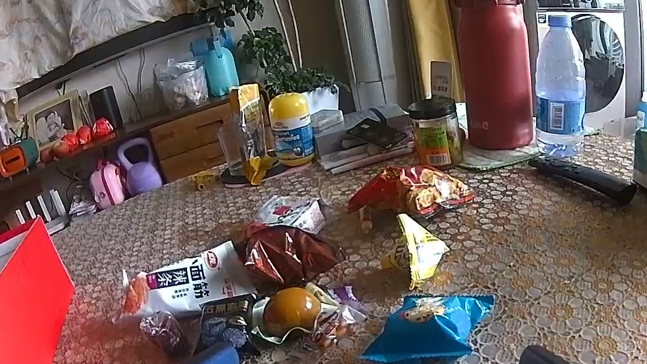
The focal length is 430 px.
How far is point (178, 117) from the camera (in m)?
1.523
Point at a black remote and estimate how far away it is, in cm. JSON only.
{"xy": [581, 179], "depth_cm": 43.9}
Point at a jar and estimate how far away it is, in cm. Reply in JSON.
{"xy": [437, 134], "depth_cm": 52.0}
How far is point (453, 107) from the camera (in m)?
0.516
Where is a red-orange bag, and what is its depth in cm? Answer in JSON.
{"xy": [410, 195], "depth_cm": 39.1}
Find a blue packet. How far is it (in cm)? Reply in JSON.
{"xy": [430, 325], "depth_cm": 24.1}
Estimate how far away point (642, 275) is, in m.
0.303
